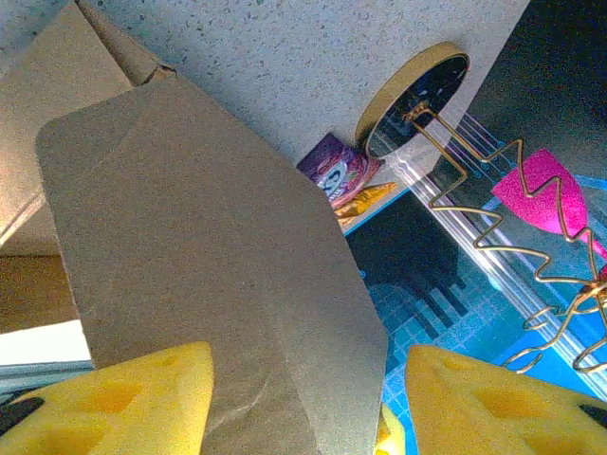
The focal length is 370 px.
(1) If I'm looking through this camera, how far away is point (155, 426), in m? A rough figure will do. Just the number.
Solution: 0.06
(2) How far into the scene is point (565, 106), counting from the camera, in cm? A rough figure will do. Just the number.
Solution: 48
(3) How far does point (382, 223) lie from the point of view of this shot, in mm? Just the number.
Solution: 901
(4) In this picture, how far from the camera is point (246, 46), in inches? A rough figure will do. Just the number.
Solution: 9
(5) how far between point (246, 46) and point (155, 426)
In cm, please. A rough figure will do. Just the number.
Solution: 22
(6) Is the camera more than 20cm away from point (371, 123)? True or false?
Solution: True.
